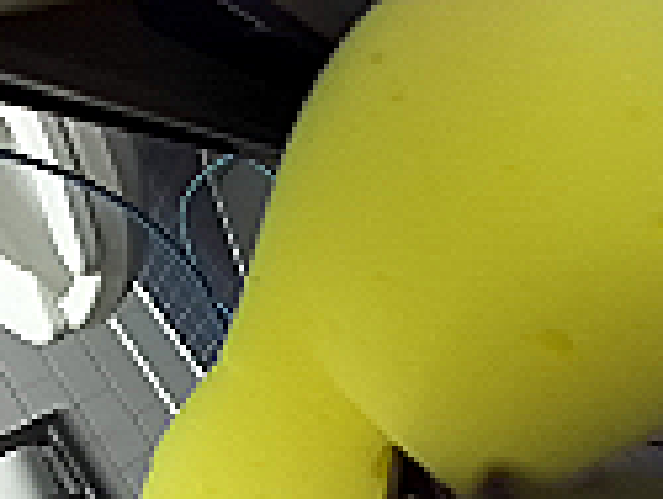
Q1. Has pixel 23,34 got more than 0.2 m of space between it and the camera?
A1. No.

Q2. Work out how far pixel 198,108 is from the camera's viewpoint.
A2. ~0.135 m.

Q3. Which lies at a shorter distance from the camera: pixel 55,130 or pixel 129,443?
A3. Pixel 55,130.

